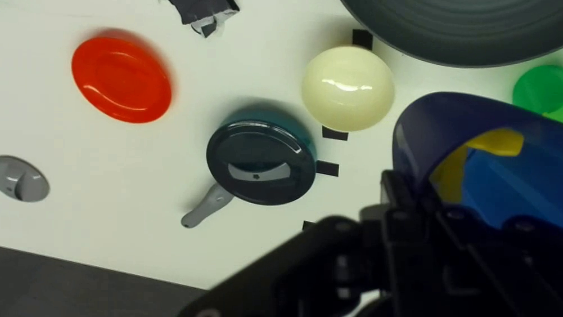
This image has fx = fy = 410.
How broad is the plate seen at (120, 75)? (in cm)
That'd be about 9.5 centimeters.
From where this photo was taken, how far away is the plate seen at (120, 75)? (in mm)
398 millimeters or so.
